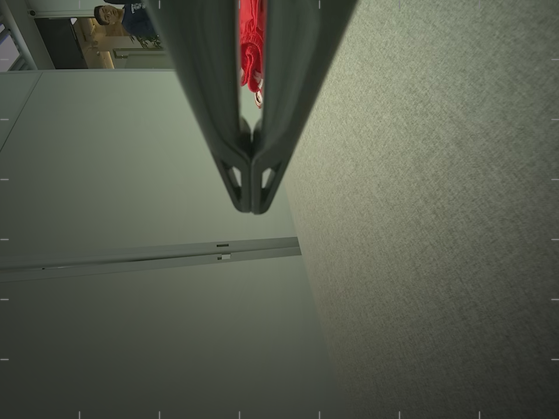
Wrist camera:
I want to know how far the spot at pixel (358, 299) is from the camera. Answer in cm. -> The depth is 26.1 cm.
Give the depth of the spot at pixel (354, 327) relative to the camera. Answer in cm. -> 27.5 cm.
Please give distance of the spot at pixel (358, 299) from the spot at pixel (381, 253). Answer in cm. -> roughly 6.1 cm
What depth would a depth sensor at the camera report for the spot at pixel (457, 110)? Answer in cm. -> It's about 15.7 cm away.
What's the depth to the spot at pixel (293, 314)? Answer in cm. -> Estimated at 66.1 cm.
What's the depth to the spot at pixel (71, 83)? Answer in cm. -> Estimated at 110.3 cm.
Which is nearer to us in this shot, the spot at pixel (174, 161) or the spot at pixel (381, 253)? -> The spot at pixel (381, 253) is closest.
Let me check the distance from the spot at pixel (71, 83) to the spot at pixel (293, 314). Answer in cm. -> 124.8 cm
